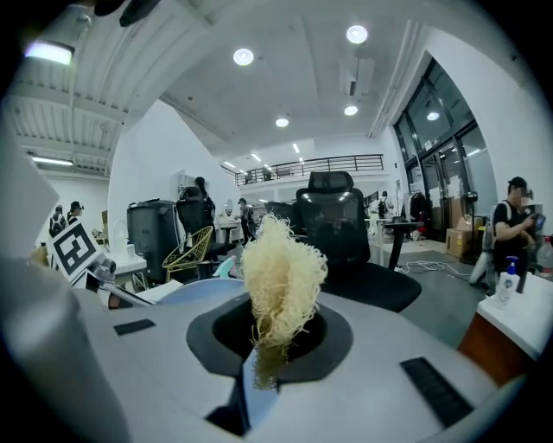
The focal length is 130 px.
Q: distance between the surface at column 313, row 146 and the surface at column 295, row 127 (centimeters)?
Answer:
roughly 113.0 centimeters
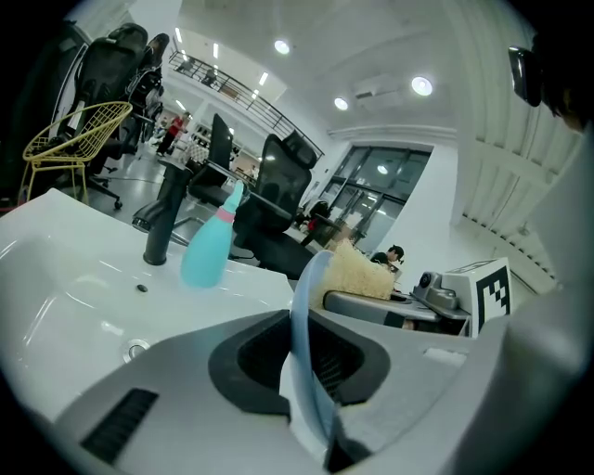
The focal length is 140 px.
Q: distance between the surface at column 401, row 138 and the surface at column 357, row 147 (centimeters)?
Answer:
roughly 178.8 centimeters
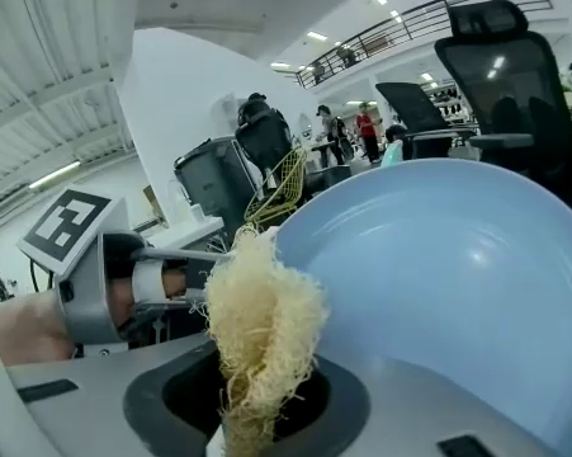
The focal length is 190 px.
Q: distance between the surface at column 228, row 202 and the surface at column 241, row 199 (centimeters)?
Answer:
roughly 11.7 centimeters
